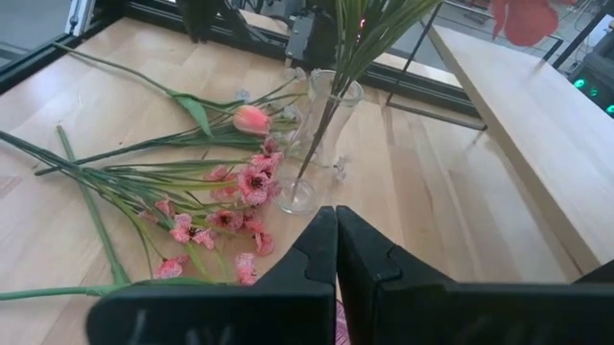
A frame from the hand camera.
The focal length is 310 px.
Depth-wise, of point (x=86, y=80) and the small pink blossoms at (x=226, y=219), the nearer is the small pink blossoms at (x=226, y=219).
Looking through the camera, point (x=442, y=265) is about 33.3 cm away.
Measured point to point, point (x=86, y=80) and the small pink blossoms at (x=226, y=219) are 28.0 cm apart.
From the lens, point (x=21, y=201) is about 26.1 cm away.
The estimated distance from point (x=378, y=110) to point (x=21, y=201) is 47.0 cm.
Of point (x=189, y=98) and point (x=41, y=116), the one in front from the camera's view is point (x=41, y=116).
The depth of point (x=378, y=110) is 52.9 cm.
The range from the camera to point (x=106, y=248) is 25.1 cm.
